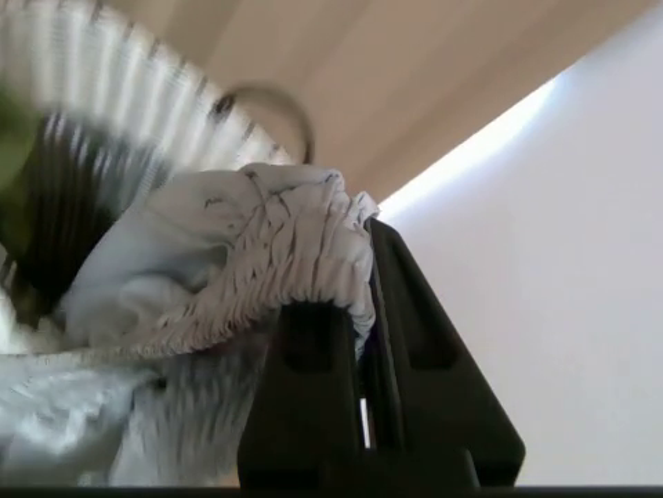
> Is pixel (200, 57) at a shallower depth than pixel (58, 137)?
Nope.
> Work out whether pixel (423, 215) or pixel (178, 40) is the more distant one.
pixel (423, 215)
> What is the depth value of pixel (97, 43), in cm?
48.5
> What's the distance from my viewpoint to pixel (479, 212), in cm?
85.2
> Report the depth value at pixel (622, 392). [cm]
71.6
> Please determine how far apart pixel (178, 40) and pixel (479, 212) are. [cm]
60.4
